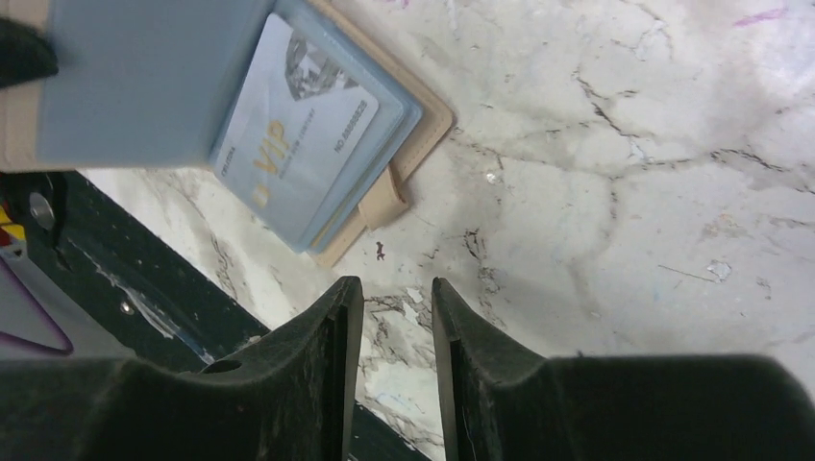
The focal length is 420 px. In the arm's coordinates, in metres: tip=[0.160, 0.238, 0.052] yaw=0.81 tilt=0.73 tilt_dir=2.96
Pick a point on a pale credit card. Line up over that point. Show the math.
Pale credit card: pixel (304, 112)
Where the gripper would land: (439, 252)
Offset right in the picture ≈ -0.048 m
Offset up in the picture ≈ 0.061 m
Picture right, in the arm's axes = (cos(yaw), sin(yaw)) = (cos(0.81), sin(0.81)) = (0.689, 0.724)
Picture up, in the arm's axes = (-sin(yaw), cos(yaw)) = (-0.724, 0.689)
Move = offset right · picture right + offset up · picture up = -0.048 · (0.689, 0.724) + 0.061 · (-0.724, 0.689) = (-0.077, 0.007) m
Target = tip + move = (0.160, 0.238) + (-0.077, 0.007) = (0.083, 0.245) m
Length of the move = √((-0.077)² + 0.007²) = 0.077 m
Lined up before moving (within 0.02 m)? 0.077 ≥ 0.02, so no
